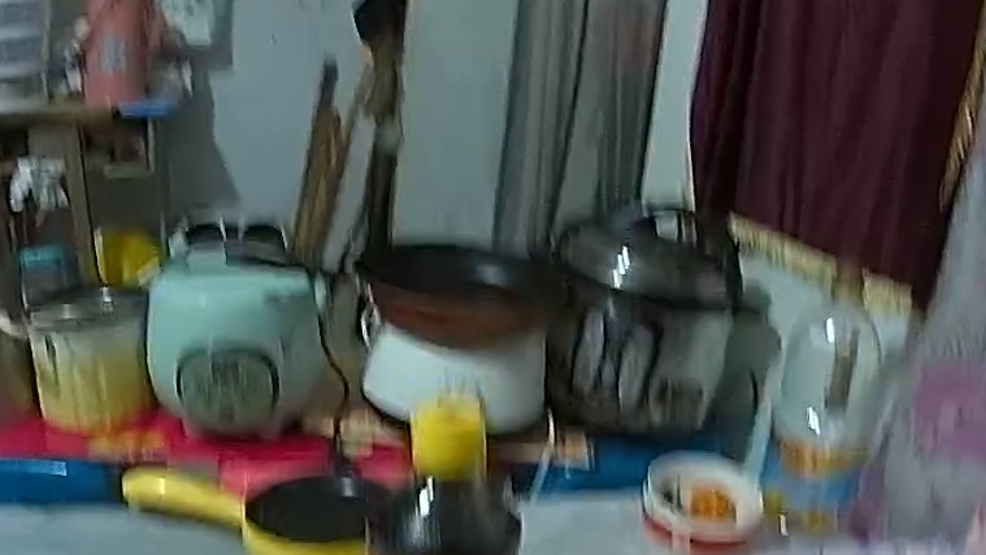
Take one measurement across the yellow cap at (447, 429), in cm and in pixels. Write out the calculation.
Physical span ≈ 3.9 cm
Edges: (446, 395), (450, 481)
Apparent span = √((450 − 446)² + (481 − 395)²) = 86 px
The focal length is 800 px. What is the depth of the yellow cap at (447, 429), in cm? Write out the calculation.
Distance from the camera = focal length × physical span / apparent span = 800 × 3.9 / 86 = 36.3 cm
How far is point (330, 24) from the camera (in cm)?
215.4
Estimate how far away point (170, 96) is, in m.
1.926
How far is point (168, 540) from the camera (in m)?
0.735
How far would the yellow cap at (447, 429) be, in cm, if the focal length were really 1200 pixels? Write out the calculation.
Distance from the camera = focal length × physical span / apparent span = 1200 × 3.9 / 86 = 54.4 cm
